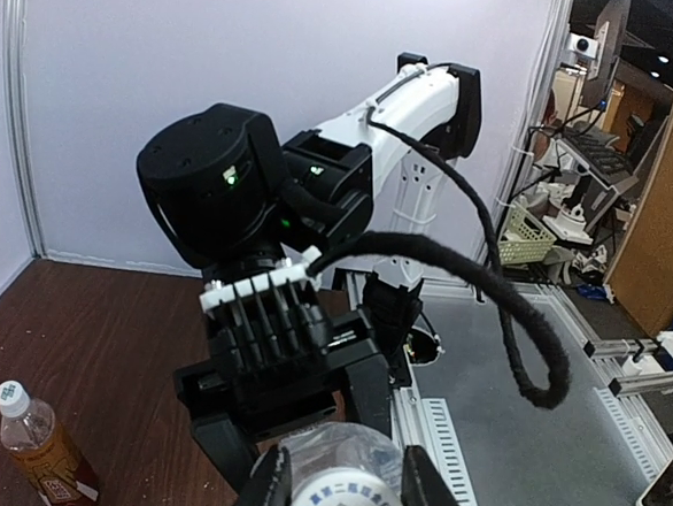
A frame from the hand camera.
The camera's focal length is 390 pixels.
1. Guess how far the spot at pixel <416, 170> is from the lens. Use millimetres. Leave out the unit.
460
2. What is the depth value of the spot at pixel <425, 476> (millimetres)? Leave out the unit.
75
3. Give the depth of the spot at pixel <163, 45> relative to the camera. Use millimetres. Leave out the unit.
562
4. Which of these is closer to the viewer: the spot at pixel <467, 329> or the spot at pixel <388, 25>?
spot at pixel <388, 25>
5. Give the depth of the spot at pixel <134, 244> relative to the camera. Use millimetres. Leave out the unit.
746
